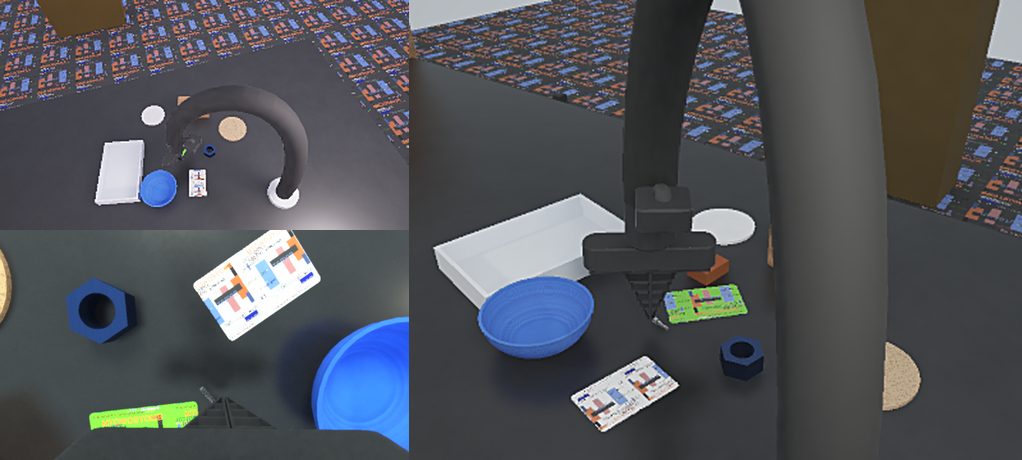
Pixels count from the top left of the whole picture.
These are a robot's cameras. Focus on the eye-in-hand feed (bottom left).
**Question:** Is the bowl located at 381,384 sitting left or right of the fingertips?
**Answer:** The bowl located at 381,384? right.

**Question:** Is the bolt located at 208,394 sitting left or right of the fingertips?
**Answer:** The bolt located at 208,394? left.

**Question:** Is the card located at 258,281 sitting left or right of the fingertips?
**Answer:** The card located at 258,281? right.

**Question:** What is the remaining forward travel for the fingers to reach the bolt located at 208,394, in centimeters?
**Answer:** 1.0 centimeters along the approach axis.

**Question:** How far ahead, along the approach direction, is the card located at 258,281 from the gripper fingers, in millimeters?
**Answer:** Estimated 15 millimeters.

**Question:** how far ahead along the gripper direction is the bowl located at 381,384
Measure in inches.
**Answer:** I'd say 0.6 inches.

